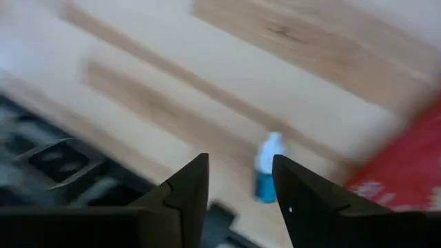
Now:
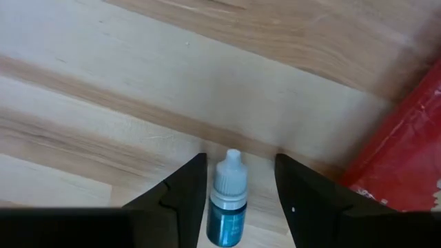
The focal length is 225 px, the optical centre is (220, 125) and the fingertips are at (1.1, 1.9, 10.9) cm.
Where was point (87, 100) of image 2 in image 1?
[198, 89]
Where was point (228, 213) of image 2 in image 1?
[268, 176]
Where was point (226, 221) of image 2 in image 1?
[268, 182]
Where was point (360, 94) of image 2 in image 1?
[385, 112]
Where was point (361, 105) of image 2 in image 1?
[385, 120]
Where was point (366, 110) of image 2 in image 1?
[388, 124]
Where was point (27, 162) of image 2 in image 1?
[151, 122]
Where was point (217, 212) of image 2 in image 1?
[261, 175]
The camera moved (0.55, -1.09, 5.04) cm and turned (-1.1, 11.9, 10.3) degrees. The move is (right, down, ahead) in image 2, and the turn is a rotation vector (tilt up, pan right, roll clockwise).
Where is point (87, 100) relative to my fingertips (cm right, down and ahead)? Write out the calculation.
Match in image 1: (198, 89)
Lens distortion: small
Corrected for the turn = (198, 89) rotated by (1.1, -11.9, -10.3) degrees = (142, 92)
Parallax in x = 142 - 87 = 55 px
Pixels from centre = 142 - 220 = -78 px
Depth = (focal length * move right - pixels from centre * move ahead) / parallax = (225 * 0.55 - (-78) * 5.04) / 55 = (123.75 - (-393.12)) / 55 = 516.87 / 55 = 9.4 cm
Right of the camera = (x - centre x) * depth / focal length = (87 - 220) * 9.4 / 225 = -5.6 cm
Down from the camera = (y - centre y) * depth / focal length = (100 - 125) * 9.4 / 225 = -1.0 cm
From the fingertips = (right, down, depth) - fingertips = (-5.6, -1.0, 9.4) - (1.1, 1.9, 10.9) = (-6.7, -2.9, -1.5) cm
Between the fingers? no
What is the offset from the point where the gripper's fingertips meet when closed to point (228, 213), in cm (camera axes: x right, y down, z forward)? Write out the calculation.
Match in image 1: (268, 176)
Lens distortion: small
Corrected for the turn = (268, 176) rotated by (1.1, -11.9, -10.3) degrees = (228, 165)
Parallax in y = 165 - 213 = -48 px
Pixels from centre = 165 - 125 = 40 px
Depth = (focal length * move down - pixels from centre * move ahead) / parallax = (225 * (-1.09) - 40 * 5.04) / (-48) = (-245.25 - 201.6) / (-48) = -446.85 / (-48) = 9.3 cm
Right of the camera = (x - centre x) * depth / focal length = (228 - 220) * 9.3 / 225 = 0.3 cm
Down from the camera = (y - centre y) * depth / focal length = (213 - 125) * 9.3 / 225 = 3.6 cm
From the fingertips = (right, down, depth) - fingertips = (0.3, 3.6, 9.3) - (1.1, 1.9, 10.9) = (-0.8, 1.7, -1.6) cm
Between the fingers? maybe
